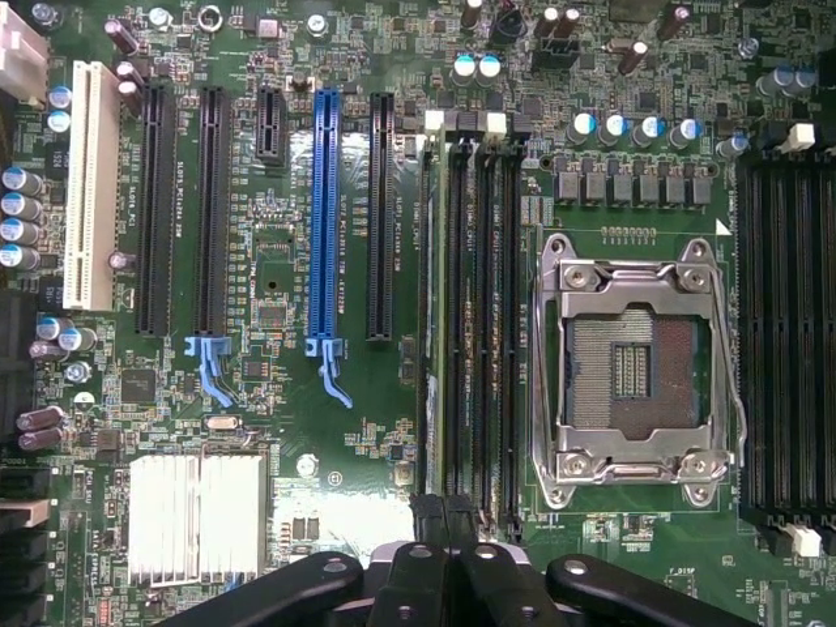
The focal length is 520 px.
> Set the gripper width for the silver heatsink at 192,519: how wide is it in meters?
0.046 m
